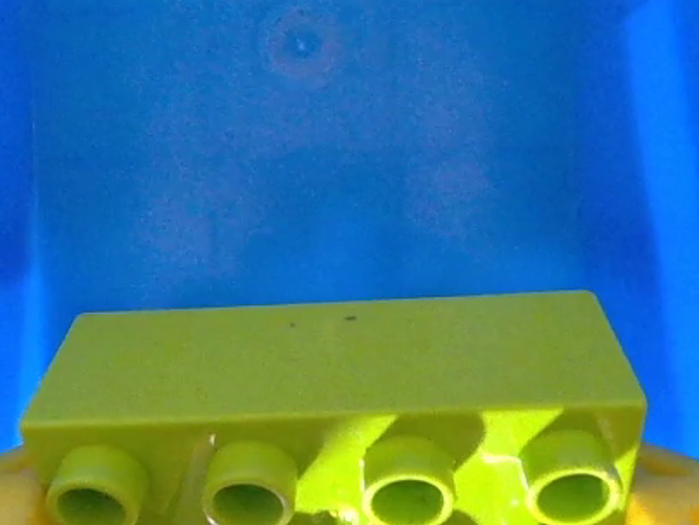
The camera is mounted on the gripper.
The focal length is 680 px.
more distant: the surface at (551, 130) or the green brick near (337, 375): surface at (551, 130)
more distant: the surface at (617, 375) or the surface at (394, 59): surface at (394, 59)
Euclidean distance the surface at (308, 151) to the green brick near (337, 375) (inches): 3.5
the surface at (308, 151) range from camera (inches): 6.2
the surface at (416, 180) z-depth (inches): 6.2
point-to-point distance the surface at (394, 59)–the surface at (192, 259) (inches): 2.6
